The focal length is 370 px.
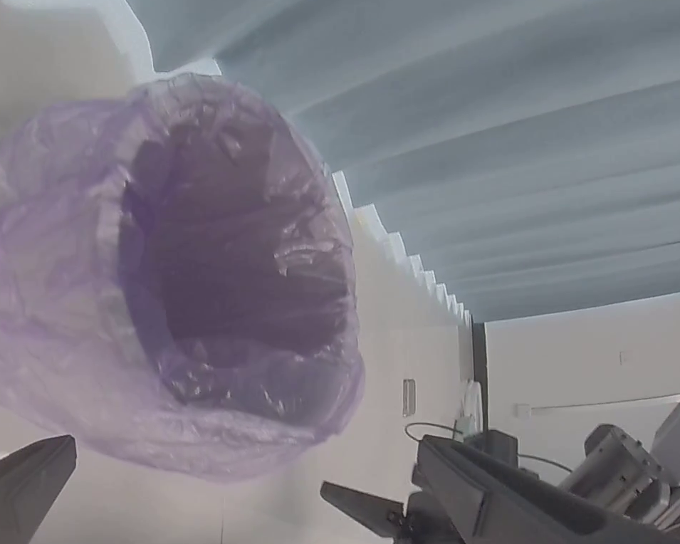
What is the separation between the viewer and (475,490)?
7.6 centimetres

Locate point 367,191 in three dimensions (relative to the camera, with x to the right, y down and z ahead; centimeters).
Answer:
(6.7, -18.3, 84.9)

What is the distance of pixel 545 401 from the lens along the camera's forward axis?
207.7 cm

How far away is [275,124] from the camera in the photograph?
0.774 ft

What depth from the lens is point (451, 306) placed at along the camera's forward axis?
183.3 cm

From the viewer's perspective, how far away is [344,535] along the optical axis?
72.3cm

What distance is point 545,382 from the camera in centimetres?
209.4

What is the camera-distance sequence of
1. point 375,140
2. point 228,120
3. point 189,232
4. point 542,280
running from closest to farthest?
point 228,120 < point 189,232 < point 375,140 < point 542,280

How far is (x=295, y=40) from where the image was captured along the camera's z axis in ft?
1.50

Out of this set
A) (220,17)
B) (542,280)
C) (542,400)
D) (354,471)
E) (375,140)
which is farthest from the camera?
(542,400)

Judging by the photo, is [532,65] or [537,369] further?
[537,369]

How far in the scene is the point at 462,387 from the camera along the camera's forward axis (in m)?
1.99

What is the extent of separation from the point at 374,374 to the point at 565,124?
27.42 inches

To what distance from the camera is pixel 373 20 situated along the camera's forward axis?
0.42m

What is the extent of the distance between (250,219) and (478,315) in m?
2.13

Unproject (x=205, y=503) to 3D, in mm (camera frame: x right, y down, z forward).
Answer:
(-162, 312, 418)

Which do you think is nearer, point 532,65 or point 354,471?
point 532,65

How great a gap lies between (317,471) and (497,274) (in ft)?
3.65

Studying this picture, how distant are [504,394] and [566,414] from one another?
0.39 m

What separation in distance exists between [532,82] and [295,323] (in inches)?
21.14

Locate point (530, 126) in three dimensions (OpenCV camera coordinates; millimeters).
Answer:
(381, -274, 679)

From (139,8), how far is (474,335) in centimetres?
241.4

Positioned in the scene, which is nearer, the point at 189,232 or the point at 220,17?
the point at 189,232
